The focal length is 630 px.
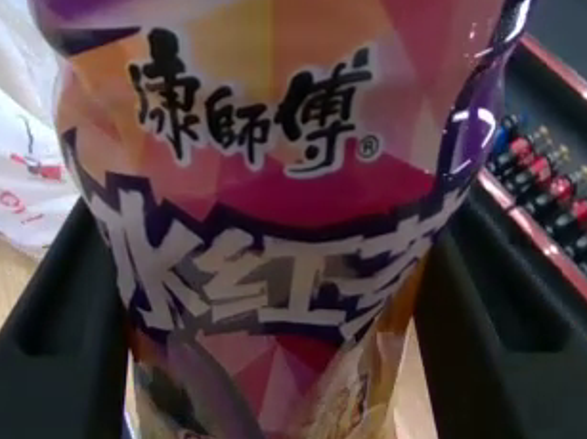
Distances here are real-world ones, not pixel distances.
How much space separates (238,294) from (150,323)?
17 millimetres

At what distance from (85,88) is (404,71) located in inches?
1.37

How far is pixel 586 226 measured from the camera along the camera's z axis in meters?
2.139

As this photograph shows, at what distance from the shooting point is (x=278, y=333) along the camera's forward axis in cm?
8.7

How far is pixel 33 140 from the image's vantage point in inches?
12.03

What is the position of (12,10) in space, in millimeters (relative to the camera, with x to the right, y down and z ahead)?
(-216, -161, 455)

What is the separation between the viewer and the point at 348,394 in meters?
0.102

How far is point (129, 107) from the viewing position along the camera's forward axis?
0.067 meters

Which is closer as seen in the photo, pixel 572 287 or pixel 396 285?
pixel 396 285

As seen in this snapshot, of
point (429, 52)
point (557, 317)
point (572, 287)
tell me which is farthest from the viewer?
point (572, 287)

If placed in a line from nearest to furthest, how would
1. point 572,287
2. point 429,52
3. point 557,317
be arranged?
point 429,52 → point 557,317 → point 572,287

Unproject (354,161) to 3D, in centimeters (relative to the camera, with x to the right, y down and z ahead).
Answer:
(0.7, -0.6, 7.1)

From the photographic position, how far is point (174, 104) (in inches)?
2.57

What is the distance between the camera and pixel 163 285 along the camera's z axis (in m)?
0.083

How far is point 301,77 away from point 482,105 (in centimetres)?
2.3

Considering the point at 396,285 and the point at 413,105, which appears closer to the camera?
the point at 413,105

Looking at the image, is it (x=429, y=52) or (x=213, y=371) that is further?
(x=213, y=371)

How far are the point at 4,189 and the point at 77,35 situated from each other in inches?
10.73

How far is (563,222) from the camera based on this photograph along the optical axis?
216.5 centimetres

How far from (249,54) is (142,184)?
22mm

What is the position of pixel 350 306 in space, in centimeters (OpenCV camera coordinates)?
(0.7, 1.2, 8.7)

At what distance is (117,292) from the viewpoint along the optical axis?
9.0 cm
